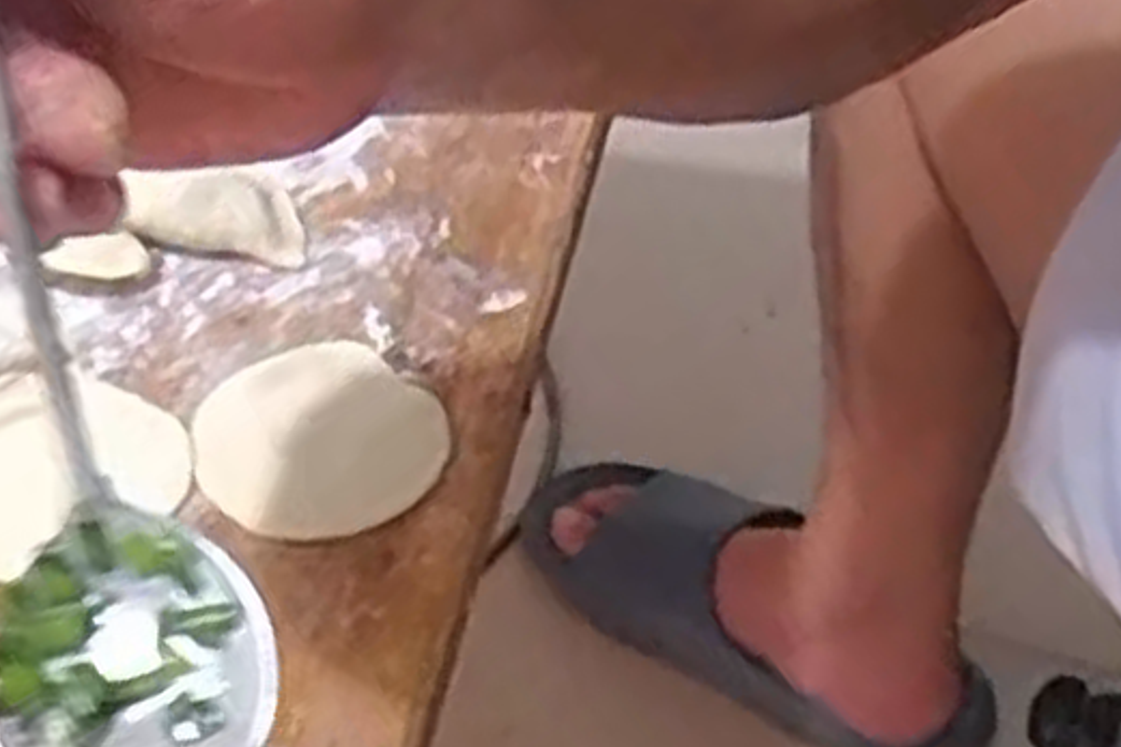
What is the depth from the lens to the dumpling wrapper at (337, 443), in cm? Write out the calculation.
Edge pixels: (190, 438), (452, 438)
True size across the view ≈ 6.9 cm
Size in pixels = 452 - 190 = 262 px
Focal length ≈ 1570 px
Depth = focal length × true size / size in pixels = 1570 × 6.9 / 262 = 41.3 cm
